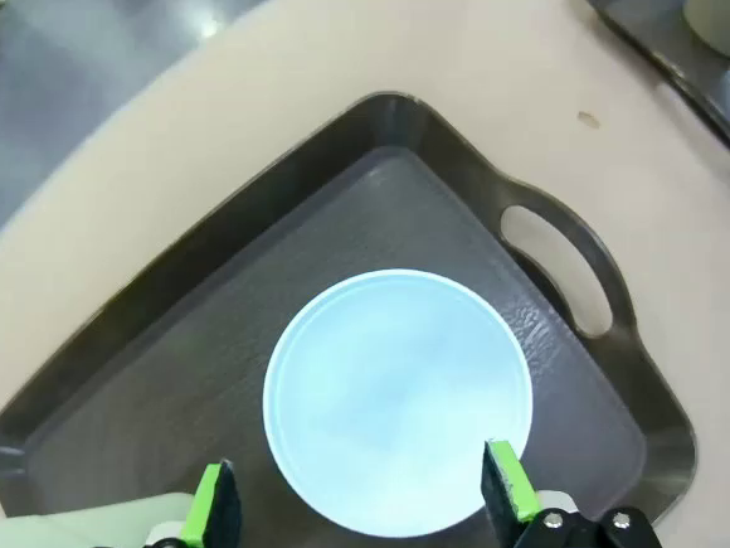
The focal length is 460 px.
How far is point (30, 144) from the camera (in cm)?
145.8
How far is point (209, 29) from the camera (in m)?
1.352
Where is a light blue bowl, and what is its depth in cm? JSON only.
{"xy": [397, 398], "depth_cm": 18.6}
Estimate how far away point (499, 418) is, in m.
0.175
